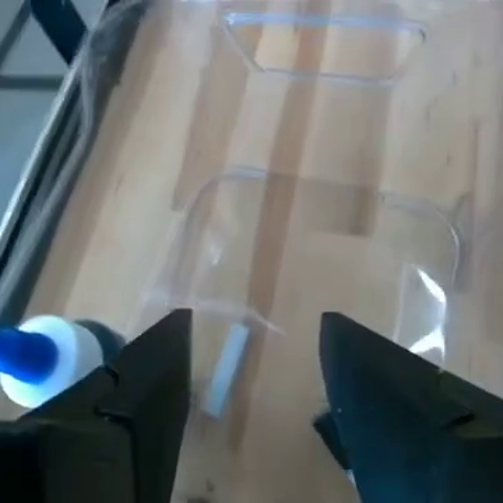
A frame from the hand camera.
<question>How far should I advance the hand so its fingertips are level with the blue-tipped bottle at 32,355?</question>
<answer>0.8 cm</answer>
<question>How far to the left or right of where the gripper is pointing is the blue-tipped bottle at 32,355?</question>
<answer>6.2 cm to the left</answer>
